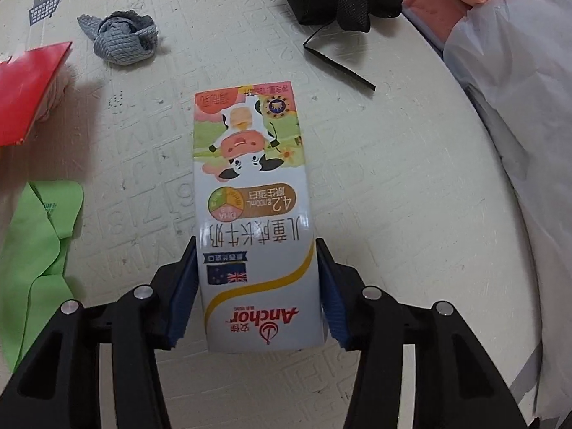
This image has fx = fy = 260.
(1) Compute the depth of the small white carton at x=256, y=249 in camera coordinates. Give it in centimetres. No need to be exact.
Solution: 10 centimetres
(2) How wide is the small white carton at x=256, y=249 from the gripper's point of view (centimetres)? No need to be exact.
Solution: 4 centimetres
